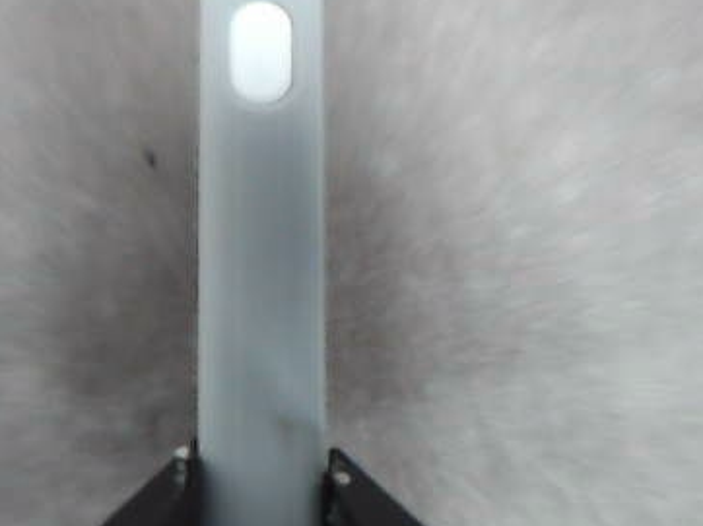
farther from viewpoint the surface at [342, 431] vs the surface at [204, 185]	surface at [342, 431]
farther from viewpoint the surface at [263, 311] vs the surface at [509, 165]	surface at [509, 165]
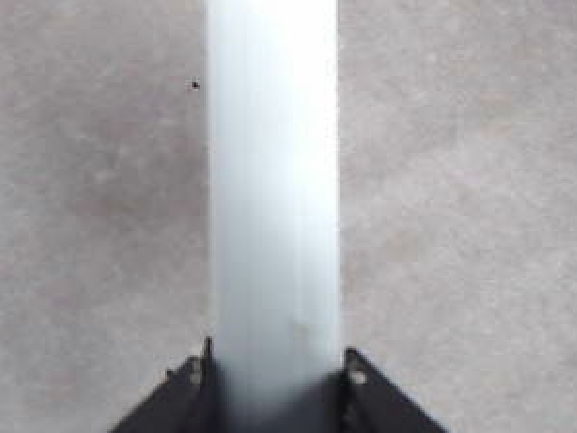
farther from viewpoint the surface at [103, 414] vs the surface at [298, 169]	surface at [103, 414]
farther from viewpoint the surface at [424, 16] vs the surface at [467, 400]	surface at [424, 16]
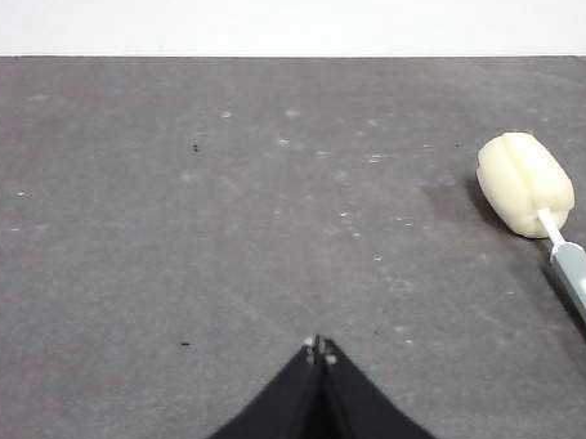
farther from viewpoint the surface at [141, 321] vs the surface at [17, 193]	surface at [17, 193]
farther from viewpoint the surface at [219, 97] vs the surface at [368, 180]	surface at [219, 97]
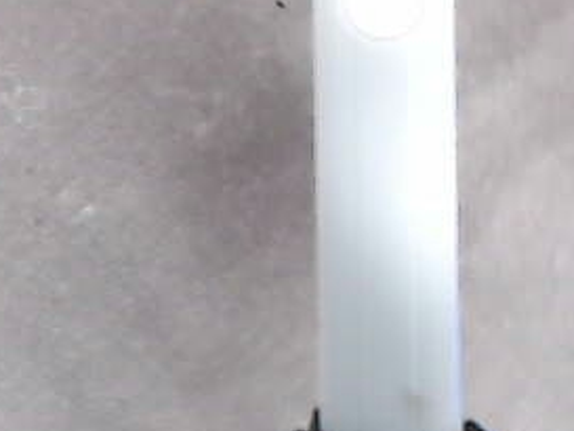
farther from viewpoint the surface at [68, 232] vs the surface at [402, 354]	surface at [68, 232]
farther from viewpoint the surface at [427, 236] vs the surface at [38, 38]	surface at [38, 38]
